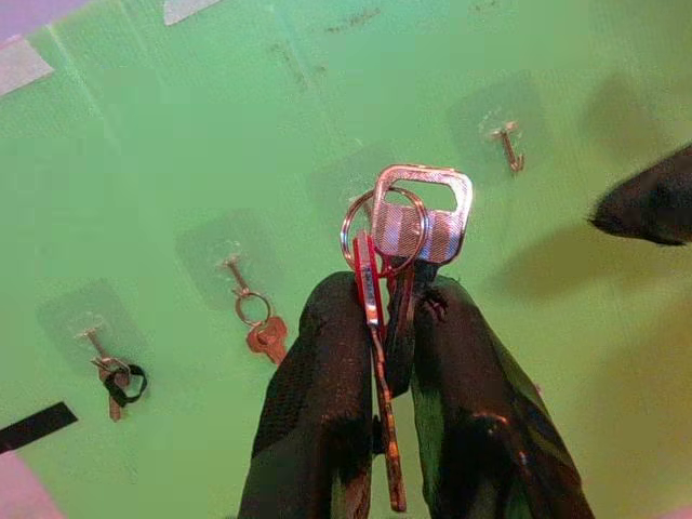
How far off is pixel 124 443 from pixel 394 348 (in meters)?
0.284

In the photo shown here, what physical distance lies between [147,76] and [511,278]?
23.6 centimetres

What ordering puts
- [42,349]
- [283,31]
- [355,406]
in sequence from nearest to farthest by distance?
[355,406] → [283,31] → [42,349]

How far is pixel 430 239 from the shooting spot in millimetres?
78

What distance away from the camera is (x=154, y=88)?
0.233m

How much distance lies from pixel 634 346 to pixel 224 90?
0.294 metres

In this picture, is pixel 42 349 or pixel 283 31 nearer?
pixel 283 31

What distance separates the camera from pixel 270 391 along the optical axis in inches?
2.67

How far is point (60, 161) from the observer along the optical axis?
24.1cm

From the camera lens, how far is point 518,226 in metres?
0.259

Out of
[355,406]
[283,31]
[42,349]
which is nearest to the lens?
[355,406]

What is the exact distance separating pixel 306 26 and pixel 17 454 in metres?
0.327

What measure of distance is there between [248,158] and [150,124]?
2.16 inches

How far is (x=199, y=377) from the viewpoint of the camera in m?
0.279

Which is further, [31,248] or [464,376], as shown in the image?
[31,248]

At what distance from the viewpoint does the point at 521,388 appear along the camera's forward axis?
6.7 centimetres

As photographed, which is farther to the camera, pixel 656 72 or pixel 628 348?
pixel 628 348

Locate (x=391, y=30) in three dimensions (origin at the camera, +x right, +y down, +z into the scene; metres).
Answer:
(0.022, -0.121, 0.232)

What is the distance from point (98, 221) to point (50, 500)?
0.676 ft

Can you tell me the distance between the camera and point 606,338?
10.96 inches

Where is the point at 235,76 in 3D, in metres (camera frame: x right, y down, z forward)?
(-0.062, -0.097, 0.234)

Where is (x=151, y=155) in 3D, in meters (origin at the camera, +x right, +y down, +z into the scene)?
(-0.110, -0.057, 0.243)

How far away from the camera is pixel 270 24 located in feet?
0.749
